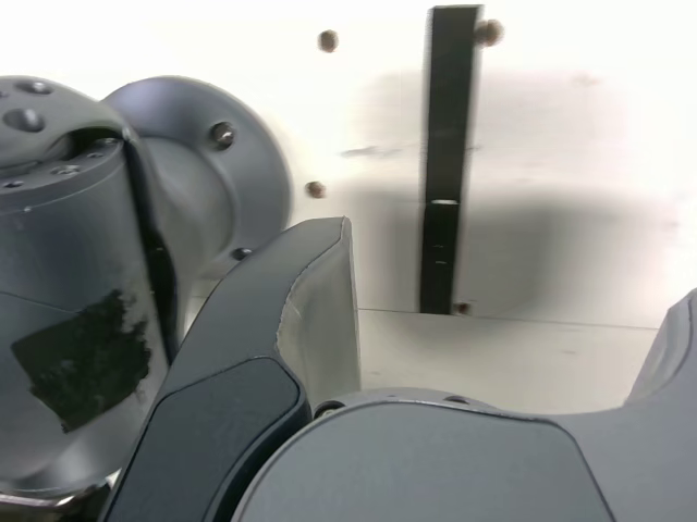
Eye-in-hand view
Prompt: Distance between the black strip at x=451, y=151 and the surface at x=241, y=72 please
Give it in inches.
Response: 3.9in.

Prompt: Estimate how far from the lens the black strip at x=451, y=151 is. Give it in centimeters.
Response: 19.1cm.

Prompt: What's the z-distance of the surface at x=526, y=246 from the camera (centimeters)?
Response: 20.9cm.

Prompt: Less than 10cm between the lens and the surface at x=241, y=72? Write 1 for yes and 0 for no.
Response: 0

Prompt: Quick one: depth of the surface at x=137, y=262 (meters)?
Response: 0.134m.

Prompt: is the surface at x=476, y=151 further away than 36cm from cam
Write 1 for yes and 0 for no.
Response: 0

